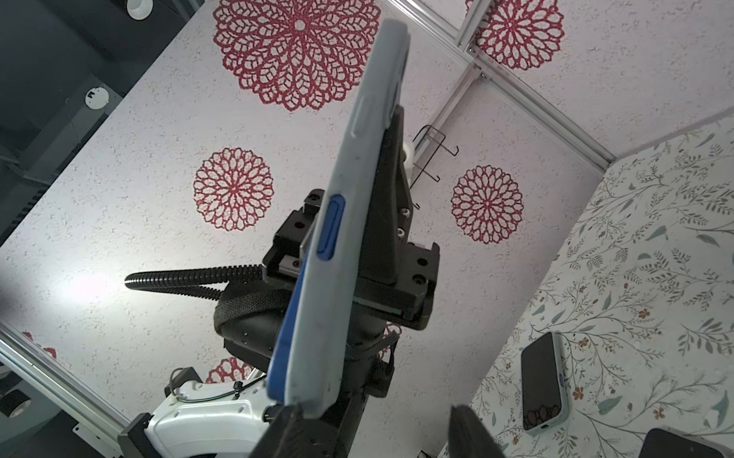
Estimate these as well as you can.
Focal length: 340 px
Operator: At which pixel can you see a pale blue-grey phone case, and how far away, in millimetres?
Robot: <357, 187>, 118 mm
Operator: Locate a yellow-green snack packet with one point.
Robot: can't see any yellow-green snack packet
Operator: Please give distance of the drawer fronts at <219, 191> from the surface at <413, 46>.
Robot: not in the image
